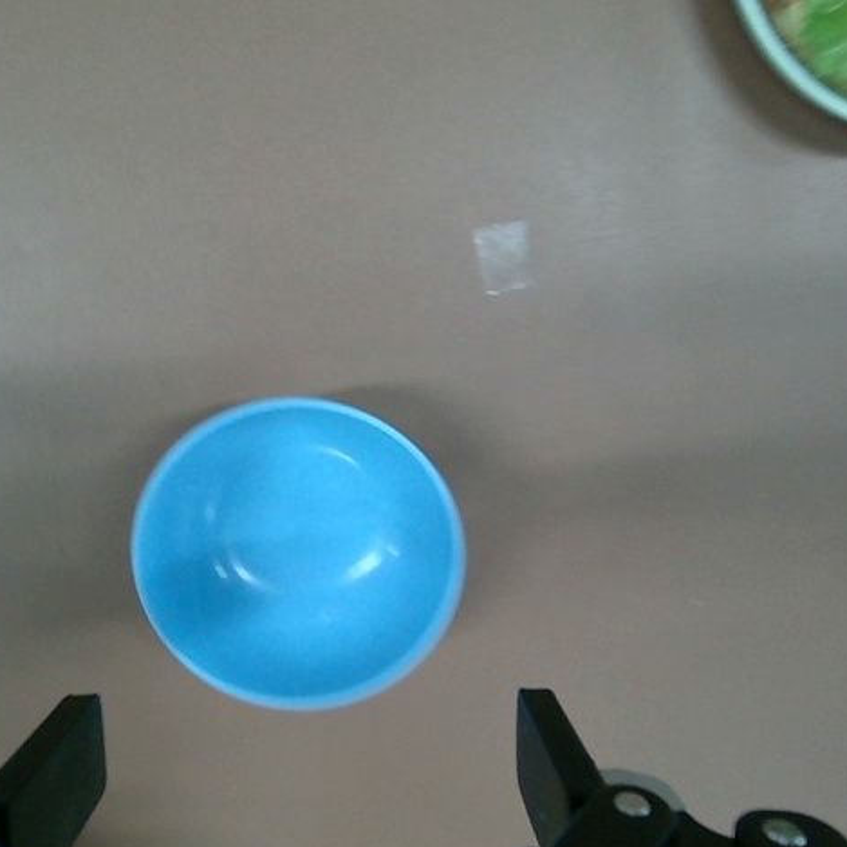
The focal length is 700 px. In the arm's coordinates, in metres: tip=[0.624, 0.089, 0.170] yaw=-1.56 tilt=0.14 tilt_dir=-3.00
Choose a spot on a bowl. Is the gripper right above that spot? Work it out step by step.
Bowl: pixel (298, 537)
Where the gripper would land: (328, 494)
Offset right in the picture ≈ -0.014 m
Offset up in the picture ≈ -0.021 m
Picture right, in the arm's axes = (cos(yaw), sin(yaw)) = (cos(-1.56), sin(-1.56)) = (0.011, -1.000)
Picture up, in the arm's axes = (-sin(yaw), cos(yaw)) = (1.000, 0.011)
Move = offset right × picture right + offset up × picture up = -0.014 × (0.011, -1.000) + (-0.021) × (1.000, 0.011) = (-0.021, 0.014) m
Goal = tip + move = (0.624, 0.089) + (-0.021, 0.014) = (0.603, 0.103) m
Distance to move = √((-0.021)² + 0.014²) = 0.025 m
Lined up (within 0.02 m)? 0.025 ≥ 0.02, so no
